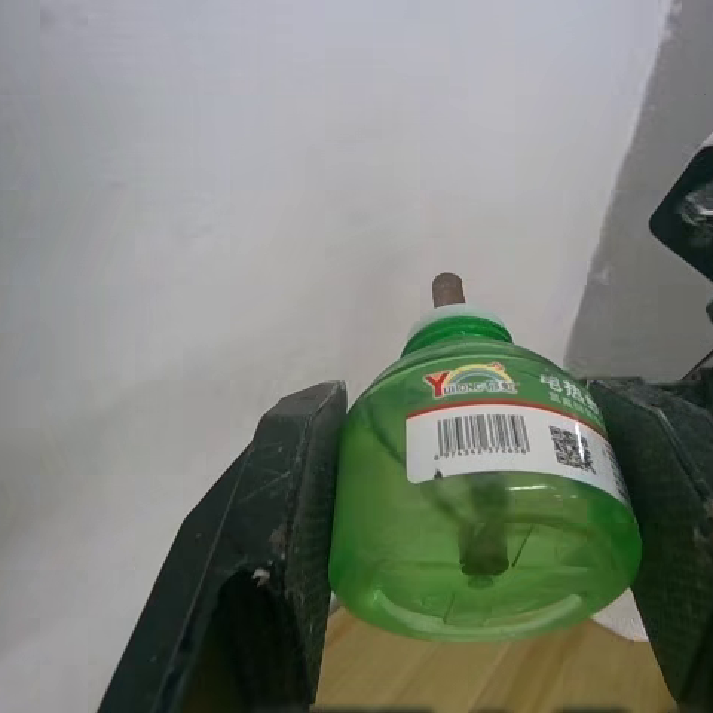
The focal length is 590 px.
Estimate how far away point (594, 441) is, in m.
0.074
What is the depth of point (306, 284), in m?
0.237
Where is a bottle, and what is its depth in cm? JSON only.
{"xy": [487, 528], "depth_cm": 6.6}
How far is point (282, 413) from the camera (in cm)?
8.2
